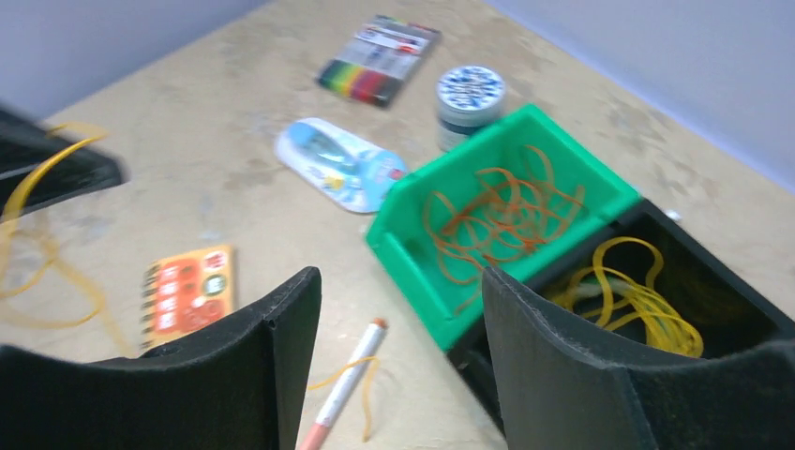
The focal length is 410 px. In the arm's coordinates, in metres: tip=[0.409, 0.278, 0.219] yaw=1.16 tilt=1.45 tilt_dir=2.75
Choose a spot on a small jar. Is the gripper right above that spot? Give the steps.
Small jar: at (471, 88)
Spot straight below the gripper: (434, 385)
Error right in the image ~ 0.048 m
Error up in the image ~ 0.245 m
Image right, in the arm's axes = (cos(yaw), sin(yaw)) = (cos(1.16), sin(1.16)) = (0.399, 0.917)
Image up, in the arm's axes = (-sin(yaw), cos(yaw)) = (-0.917, 0.399)
Move = error right * image right + error up * image up = 0.048 * (0.399, 0.917) + 0.245 * (-0.917, 0.399) = (-0.206, 0.142) m
Target = tip + move = (0.409, 0.278) + (-0.206, 0.142) = (0.203, 0.420) m
Length of the move = sqrt((-0.206)**2 + 0.142**2) = 0.250 m
Lined up (within 0.02 m)? 0.250 >= 0.02, so no
